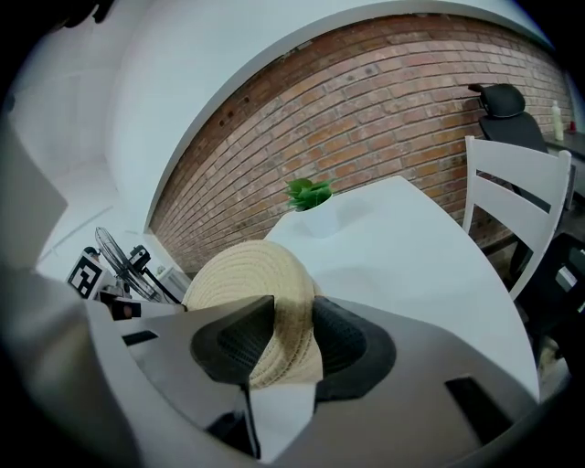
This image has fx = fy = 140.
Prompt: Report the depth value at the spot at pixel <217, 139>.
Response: Approximately 0.656 meters.

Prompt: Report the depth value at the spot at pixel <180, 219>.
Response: Approximately 1.194 meters.

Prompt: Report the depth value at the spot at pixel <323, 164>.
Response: Approximately 0.588 meters.

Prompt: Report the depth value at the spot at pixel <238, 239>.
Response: Approximately 1.042 meters.

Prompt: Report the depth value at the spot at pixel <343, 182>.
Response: Approximately 0.602 meters.

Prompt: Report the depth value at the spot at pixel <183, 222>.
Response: Approximately 1.201 meters.

